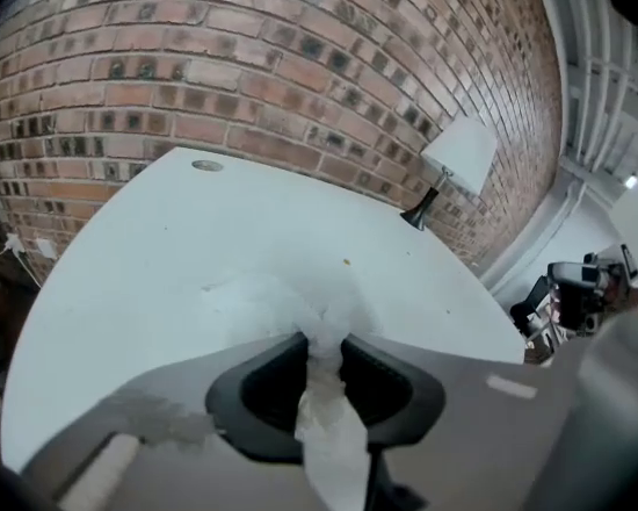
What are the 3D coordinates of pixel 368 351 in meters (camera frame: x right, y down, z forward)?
(0.025, 0.050, 0.083)

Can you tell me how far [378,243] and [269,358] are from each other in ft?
0.901

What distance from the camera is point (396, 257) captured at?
0.293 meters

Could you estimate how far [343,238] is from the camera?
0.871 feet

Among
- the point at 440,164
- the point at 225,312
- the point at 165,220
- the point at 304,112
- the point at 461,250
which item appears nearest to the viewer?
the point at 225,312

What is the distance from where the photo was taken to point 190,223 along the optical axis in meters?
0.159

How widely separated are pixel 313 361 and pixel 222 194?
235 millimetres

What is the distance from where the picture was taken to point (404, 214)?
543mm

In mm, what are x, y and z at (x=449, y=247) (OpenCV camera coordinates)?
(926, -44, 1082)

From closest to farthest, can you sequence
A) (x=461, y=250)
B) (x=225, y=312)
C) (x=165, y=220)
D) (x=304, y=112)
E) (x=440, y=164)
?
(x=225, y=312), (x=165, y=220), (x=304, y=112), (x=440, y=164), (x=461, y=250)

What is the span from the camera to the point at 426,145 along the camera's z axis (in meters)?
0.476

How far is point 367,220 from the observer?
374 mm

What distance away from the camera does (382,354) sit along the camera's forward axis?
3.08 inches

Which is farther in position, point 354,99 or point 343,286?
point 354,99

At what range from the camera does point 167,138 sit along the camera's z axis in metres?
0.267

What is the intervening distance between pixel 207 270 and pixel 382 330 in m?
0.169

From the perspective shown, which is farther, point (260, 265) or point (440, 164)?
point (440, 164)

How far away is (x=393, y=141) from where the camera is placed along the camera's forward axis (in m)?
0.440

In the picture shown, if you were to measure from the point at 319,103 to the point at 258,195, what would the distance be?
11.08 inches

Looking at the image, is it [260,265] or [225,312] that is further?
[260,265]

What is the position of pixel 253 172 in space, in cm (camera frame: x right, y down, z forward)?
(-13.5, -16.9, 32.4)

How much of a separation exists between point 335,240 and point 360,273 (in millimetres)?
62

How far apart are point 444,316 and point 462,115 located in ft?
2.268
